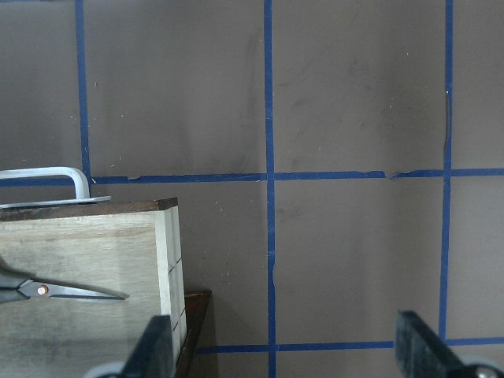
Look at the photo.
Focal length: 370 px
> Figure out if the end effector must move up or down in its own image frame to point at the handle at pixel <81, 185>.
a. up b. down
a
> How far are the fingers' ends from the scissors at pixel <18, 287>?
a. 12.2 inches b. 6.3 inches c. 23.5 inches
a
> I need to center on the handle at pixel <81, 185>. Shift left or right?
a. left b. right
a
> The handle at pixel <81, 185>: how far in front of the fingers, along the direction the hand points?
a. 10.5 inches b. 6.7 inches
b
